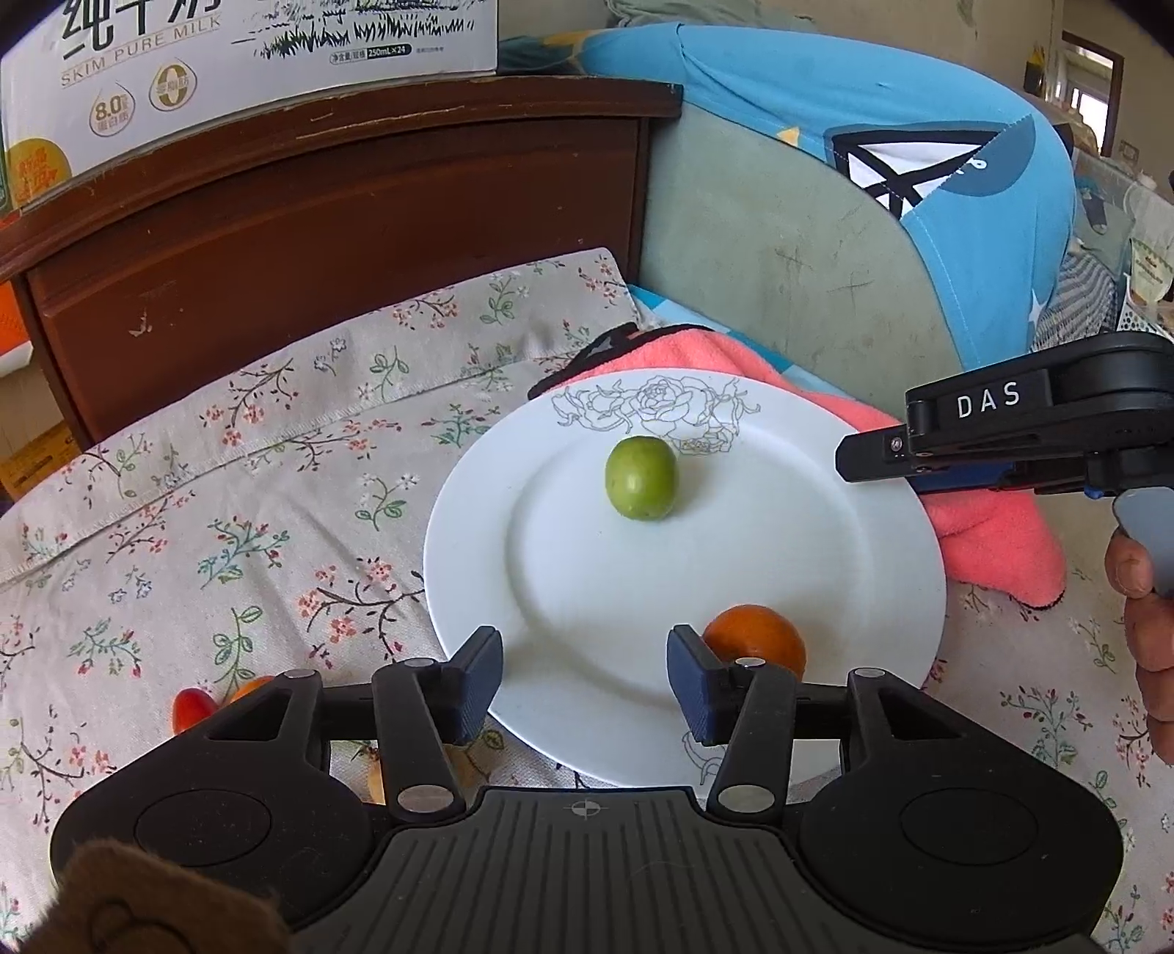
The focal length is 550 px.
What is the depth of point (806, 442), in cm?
23.8
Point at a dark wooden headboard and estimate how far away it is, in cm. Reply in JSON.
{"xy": [263, 230], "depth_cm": 23.8}
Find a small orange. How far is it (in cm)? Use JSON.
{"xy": [743, 630], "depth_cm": 15.4}
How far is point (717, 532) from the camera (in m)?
0.215
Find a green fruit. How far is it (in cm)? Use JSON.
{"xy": [642, 465], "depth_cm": 21.0}
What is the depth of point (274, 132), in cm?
19.7
